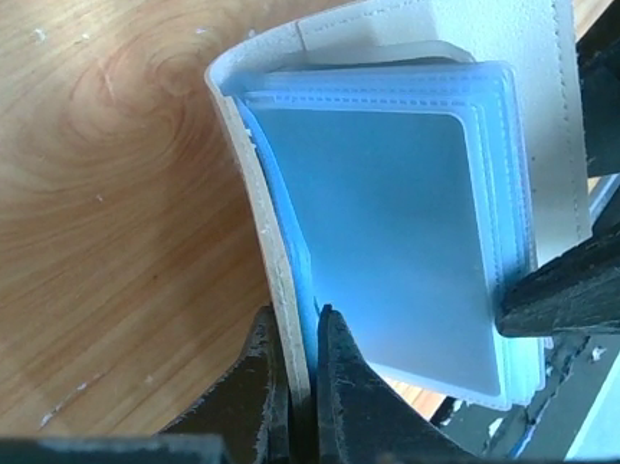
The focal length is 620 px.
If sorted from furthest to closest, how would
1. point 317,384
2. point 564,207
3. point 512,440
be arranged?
point 512,440, point 564,207, point 317,384

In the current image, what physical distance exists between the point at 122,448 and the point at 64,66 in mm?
114

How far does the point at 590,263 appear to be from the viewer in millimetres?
124

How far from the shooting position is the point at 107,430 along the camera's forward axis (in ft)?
0.476

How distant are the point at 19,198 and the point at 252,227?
0.205 feet

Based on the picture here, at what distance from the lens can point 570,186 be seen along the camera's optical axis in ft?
0.496

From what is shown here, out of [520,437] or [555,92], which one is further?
[520,437]

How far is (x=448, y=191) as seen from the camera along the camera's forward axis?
12.5 cm

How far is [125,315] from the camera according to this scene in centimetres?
14.5

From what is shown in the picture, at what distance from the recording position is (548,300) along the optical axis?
0.128 metres

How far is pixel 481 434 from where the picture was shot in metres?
0.284

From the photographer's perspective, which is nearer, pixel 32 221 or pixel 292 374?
pixel 292 374

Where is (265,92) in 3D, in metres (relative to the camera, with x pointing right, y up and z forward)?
(-0.009, 0.029, 0.132)

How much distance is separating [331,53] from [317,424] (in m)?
0.088

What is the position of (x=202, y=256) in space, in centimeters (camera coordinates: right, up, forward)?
(-2.8, -0.6, 16.0)

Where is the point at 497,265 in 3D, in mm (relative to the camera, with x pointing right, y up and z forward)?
(40, -7, 133)

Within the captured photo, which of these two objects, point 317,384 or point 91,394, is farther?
point 91,394

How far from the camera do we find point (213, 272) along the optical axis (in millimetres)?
163

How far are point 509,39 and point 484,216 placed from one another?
4.0 centimetres

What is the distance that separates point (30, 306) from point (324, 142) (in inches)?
2.78

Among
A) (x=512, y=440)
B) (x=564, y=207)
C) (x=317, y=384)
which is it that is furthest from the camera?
(x=512, y=440)

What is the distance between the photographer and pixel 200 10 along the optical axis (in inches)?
5.98

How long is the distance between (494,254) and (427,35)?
50mm
